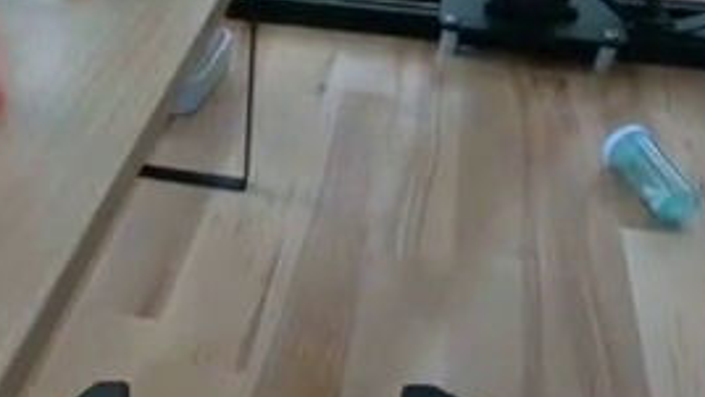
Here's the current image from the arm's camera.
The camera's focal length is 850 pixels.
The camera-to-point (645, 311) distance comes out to 43.6 centimeters.
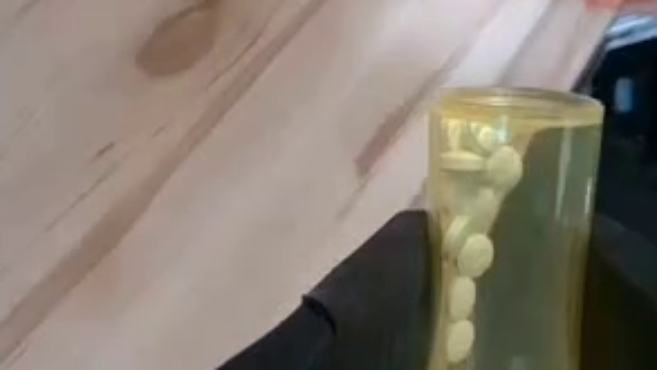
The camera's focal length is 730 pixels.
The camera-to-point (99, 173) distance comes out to 19.5 centimeters.
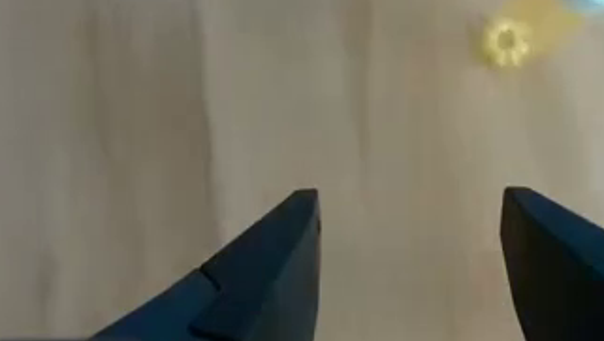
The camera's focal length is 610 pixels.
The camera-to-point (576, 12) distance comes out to 16.9 centimeters.
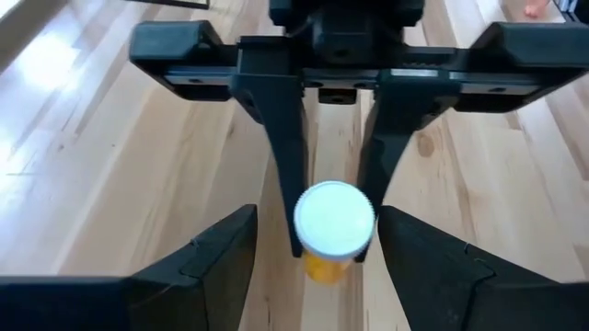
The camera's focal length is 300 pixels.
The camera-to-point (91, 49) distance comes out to 33.8 centimeters.
